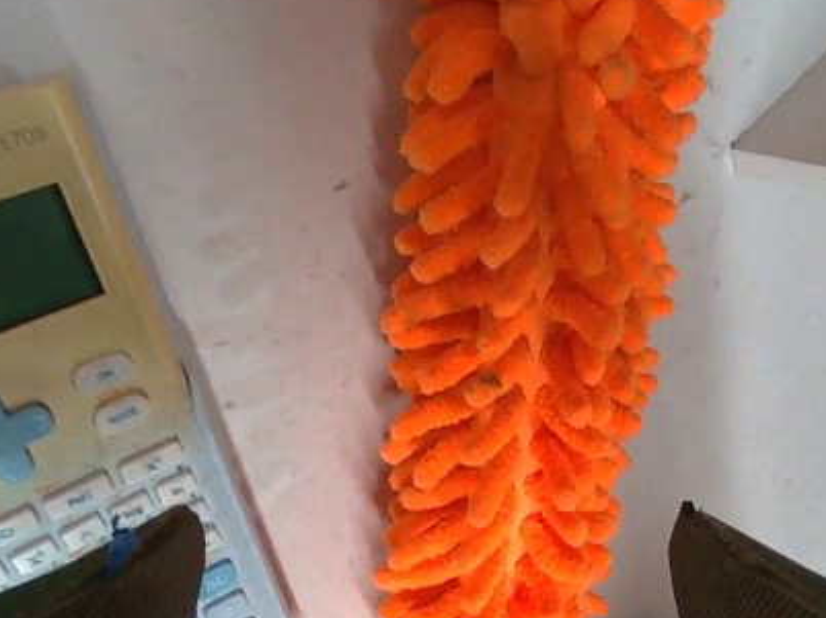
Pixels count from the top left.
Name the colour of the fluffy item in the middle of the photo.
Bright orange
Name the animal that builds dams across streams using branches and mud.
The beaver
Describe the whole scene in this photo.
A fluffy strip with many soft, finger-like strands runs down a pale, slightly marked surface. To its left is part of a calculator with a dark screen and rows of buttons, and a pale flat-sided object is partly visible at the upper right. Two dark gripper fingers show at the bottom corners.
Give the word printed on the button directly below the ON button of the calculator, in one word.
MODE
right shift needed to reach the duster located at (527, 407)?
Yes
